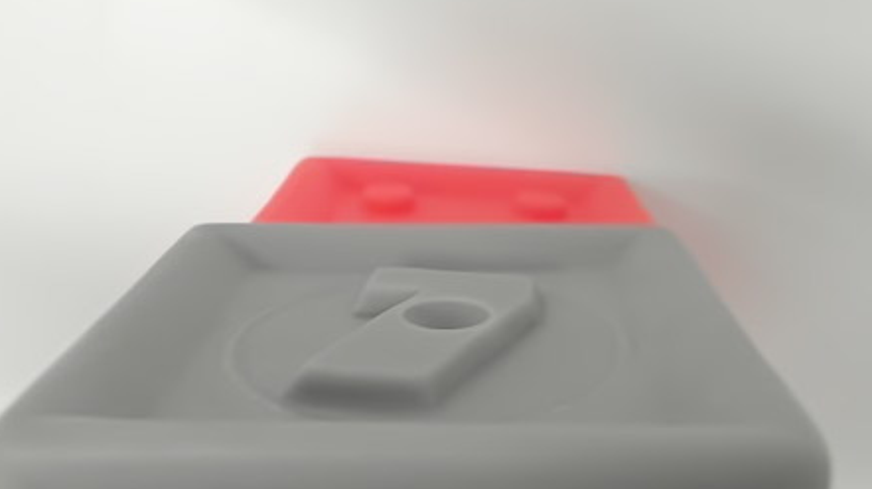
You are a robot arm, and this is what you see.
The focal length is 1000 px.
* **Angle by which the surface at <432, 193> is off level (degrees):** 85 deg
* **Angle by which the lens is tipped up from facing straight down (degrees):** 16 deg
